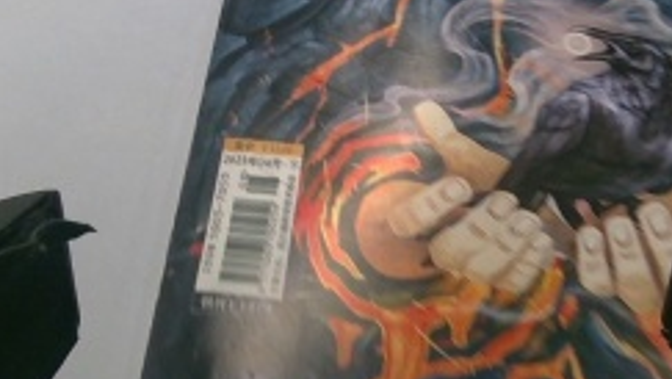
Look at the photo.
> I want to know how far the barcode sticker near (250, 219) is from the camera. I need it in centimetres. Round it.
about 14 cm
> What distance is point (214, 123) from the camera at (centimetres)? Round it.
about 15 cm
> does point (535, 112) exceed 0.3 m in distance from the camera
no
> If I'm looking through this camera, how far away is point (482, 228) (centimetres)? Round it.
about 14 cm
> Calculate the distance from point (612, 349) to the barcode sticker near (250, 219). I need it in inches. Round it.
about 3 in
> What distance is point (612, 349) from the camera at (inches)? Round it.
about 5 in
